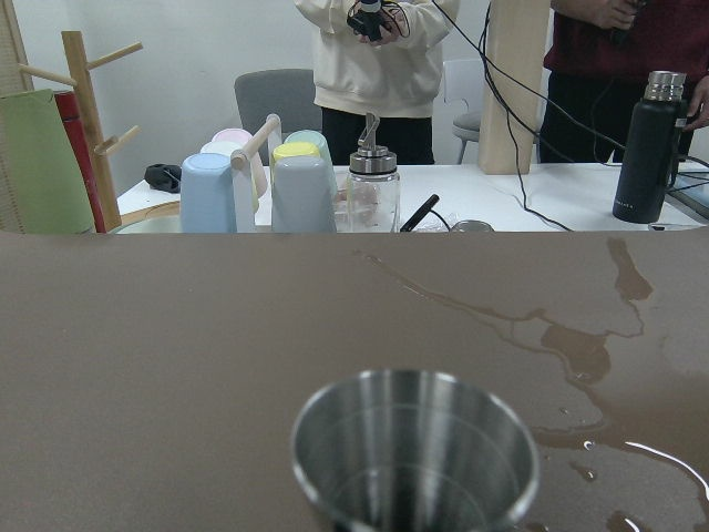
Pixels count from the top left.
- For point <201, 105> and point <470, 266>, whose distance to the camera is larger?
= point <201, 105>
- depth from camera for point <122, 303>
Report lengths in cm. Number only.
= 39.1
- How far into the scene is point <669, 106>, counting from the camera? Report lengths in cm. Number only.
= 74.8
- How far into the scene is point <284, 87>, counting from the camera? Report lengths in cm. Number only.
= 198.5
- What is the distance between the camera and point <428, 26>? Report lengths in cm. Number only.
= 128.8
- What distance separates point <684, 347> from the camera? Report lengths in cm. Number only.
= 33.1
